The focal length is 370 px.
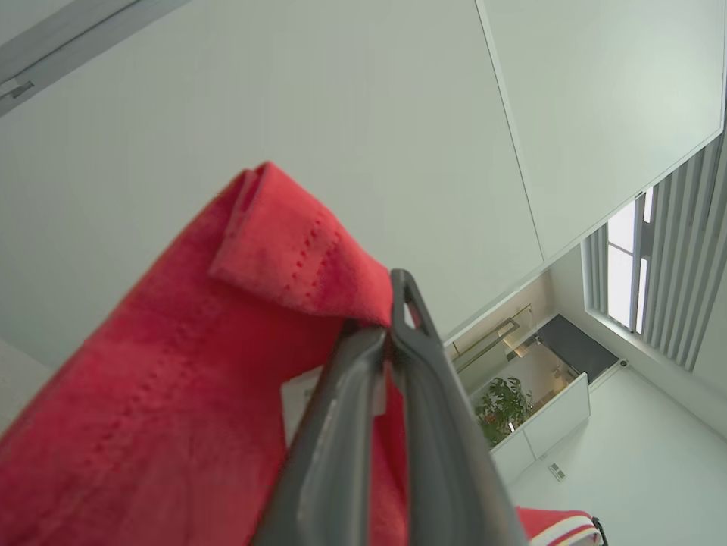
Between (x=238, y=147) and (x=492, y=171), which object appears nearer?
(x=238, y=147)

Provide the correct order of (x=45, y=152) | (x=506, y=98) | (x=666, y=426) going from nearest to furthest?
(x=45, y=152) < (x=506, y=98) < (x=666, y=426)

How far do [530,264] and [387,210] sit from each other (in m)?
0.512

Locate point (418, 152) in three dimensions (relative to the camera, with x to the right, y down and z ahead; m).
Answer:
(0.114, -0.248, 0.751)

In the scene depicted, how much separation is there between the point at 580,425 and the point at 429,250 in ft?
11.129

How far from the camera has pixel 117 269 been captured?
25.58 inches

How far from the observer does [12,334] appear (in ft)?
2.057

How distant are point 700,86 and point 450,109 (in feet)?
2.794

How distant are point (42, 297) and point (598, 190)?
130.3cm

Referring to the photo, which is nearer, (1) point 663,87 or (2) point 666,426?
(1) point 663,87

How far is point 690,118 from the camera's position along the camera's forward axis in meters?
1.027

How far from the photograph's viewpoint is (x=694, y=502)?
2611mm

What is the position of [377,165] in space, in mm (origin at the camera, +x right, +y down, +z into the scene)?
(29, -213, 733)

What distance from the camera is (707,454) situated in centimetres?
276.5

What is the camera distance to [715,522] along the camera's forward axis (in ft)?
8.145

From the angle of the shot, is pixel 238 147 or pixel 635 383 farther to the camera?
pixel 635 383

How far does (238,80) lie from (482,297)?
78.3 centimetres

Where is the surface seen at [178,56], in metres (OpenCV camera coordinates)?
(-0.274, -0.321, 0.539)

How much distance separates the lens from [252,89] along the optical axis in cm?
59.6

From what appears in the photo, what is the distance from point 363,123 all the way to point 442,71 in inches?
7.32

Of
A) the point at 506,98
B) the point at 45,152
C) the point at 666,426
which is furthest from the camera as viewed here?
the point at 666,426

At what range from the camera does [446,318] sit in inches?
39.24

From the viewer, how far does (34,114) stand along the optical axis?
50.8 cm
